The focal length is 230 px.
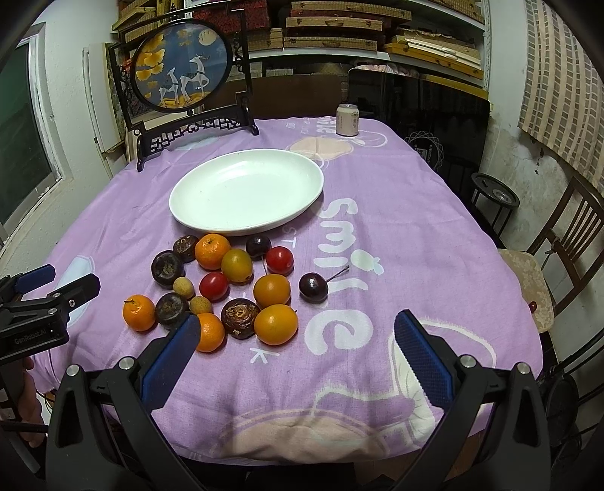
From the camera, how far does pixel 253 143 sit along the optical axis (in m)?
0.58

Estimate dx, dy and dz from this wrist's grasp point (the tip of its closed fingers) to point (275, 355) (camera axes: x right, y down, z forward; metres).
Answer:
(-0.023, 0.062, 0.064)

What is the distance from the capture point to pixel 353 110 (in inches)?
21.64

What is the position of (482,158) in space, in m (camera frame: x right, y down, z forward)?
(1.286, -0.617, 1.161)

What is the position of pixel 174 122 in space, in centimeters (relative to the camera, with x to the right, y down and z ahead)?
(-37.9, -38.0, 55.8)

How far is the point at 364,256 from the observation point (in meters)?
0.28

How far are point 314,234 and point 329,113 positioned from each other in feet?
3.83

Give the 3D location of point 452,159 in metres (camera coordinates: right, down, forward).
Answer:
(1.011, -0.575, 1.206)

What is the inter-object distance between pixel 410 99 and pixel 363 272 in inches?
50.30

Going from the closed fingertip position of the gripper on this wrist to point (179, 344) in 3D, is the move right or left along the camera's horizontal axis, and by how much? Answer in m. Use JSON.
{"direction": "left", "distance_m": 0.052}

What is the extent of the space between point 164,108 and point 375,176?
616 mm

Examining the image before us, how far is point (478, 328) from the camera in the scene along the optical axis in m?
0.18

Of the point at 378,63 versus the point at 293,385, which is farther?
the point at 378,63

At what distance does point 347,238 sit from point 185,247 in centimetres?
21.1

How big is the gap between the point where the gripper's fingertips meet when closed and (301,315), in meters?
0.10

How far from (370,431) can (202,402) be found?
0.466 feet

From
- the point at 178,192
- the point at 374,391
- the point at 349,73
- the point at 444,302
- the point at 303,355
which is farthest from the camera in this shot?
the point at 349,73

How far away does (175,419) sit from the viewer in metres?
0.14

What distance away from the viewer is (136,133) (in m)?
0.52

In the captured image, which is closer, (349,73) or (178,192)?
(178,192)

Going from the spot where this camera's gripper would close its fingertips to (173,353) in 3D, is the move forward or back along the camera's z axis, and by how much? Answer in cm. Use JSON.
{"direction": "back", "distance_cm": 5.3}

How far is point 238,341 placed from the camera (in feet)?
0.67

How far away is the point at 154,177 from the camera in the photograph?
1.494ft

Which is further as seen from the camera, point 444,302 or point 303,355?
point 444,302

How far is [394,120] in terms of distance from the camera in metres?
1.11

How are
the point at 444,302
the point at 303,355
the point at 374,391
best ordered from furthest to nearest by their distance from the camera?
the point at 444,302 → the point at 303,355 → the point at 374,391

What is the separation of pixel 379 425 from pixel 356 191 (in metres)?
0.34
